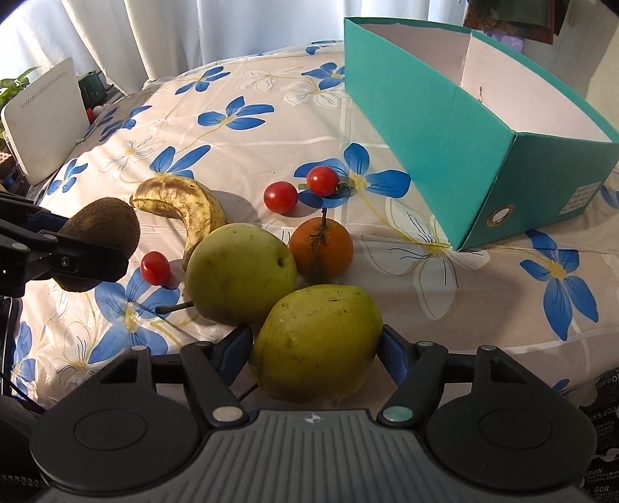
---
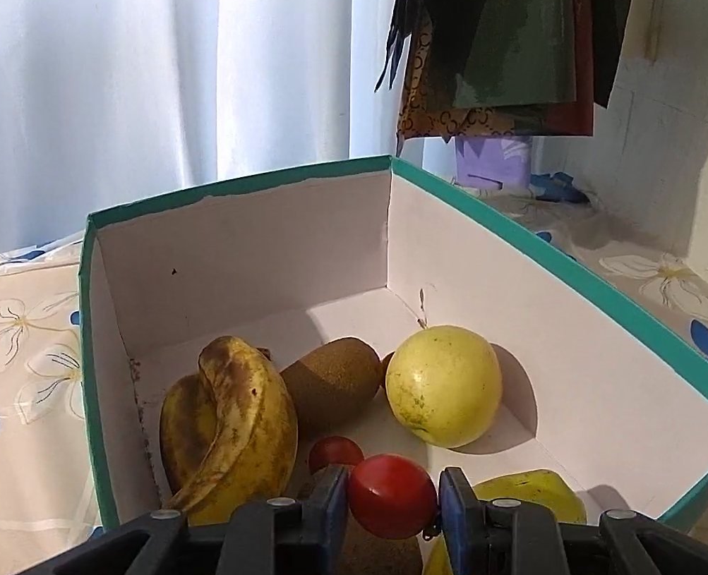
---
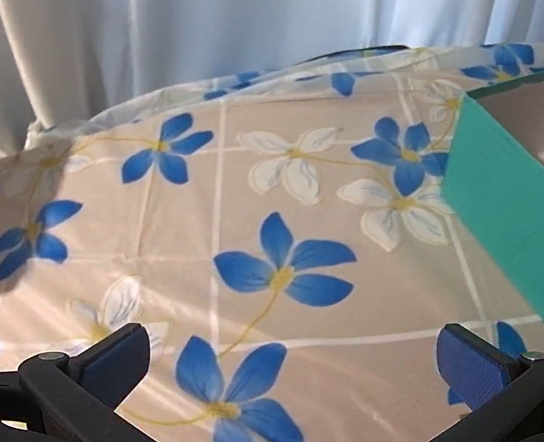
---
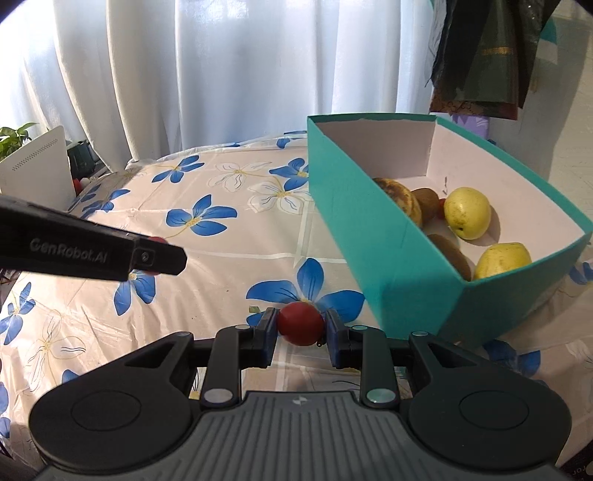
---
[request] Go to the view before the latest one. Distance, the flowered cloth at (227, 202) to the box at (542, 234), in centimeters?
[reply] 26.4
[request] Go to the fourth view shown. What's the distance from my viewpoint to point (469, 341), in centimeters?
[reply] 16.3
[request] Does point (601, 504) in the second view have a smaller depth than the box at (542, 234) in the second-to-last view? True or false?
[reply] True
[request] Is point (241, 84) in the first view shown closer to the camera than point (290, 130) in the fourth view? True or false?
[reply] True
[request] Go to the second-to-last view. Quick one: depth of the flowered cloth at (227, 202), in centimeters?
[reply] 42.1
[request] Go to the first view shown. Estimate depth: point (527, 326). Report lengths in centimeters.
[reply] 16.6
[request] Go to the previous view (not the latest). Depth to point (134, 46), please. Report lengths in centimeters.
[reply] 51.7
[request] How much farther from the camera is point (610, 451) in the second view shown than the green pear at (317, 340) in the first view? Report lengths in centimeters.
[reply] 10.9
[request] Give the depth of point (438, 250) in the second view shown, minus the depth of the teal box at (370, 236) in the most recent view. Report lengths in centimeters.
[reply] 13.1
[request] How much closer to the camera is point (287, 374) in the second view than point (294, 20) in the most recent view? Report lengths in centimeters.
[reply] 15.0
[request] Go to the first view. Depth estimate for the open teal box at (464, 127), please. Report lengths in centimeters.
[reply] 15.2
